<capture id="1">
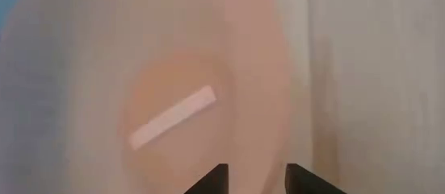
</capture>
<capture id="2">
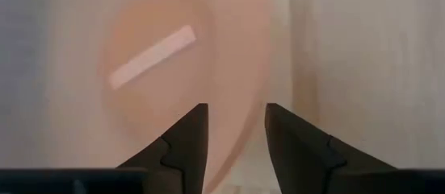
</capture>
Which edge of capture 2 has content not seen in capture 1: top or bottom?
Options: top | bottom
bottom
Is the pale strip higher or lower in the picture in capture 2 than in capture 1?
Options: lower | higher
higher
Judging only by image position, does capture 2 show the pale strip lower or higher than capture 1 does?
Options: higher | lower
higher
